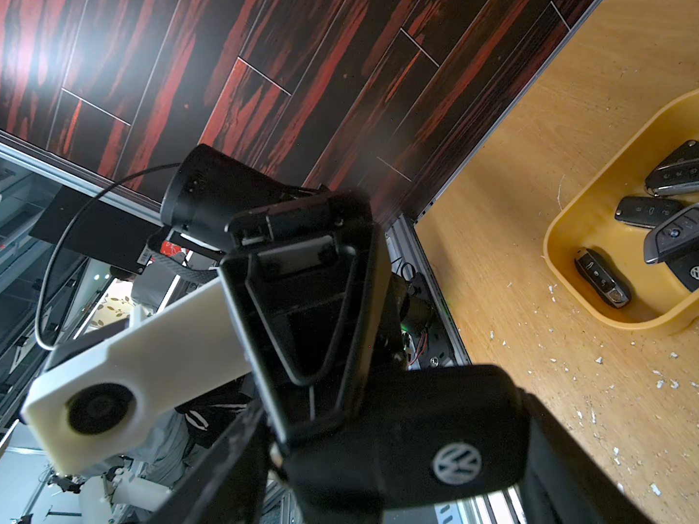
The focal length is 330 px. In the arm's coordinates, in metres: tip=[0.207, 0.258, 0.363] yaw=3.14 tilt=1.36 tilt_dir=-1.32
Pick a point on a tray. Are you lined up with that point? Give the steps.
Tray: pixel (626, 168)
Spot straight below the gripper: (383, 415)
Gap right in the picture ≈ 0.094 m
Gap up in the picture ≈ 0.301 m
Picture right, in the arm's axes = (cos(yaw), sin(yaw)) = (cos(3.14), sin(3.14)) = (-1.000, 0.002)
Picture up, in the arm's axes = (-sin(yaw), cos(yaw)) = (-0.002, -1.000)
Move = gap right * picture right + gap up * picture up = 0.094 * (-1.000, 0.002) + 0.301 * (-0.002, -1.000) = (-0.095, -0.301) m
Target = tip + move = (0.207, 0.258) + (-0.095, -0.301) = (0.112, -0.043) m
Length of the move = sqrt((-0.095)^2 + (-0.301)^2) = 0.316 m
Lined up (within 0.02 m)? 0.316 >= 0.02, so no
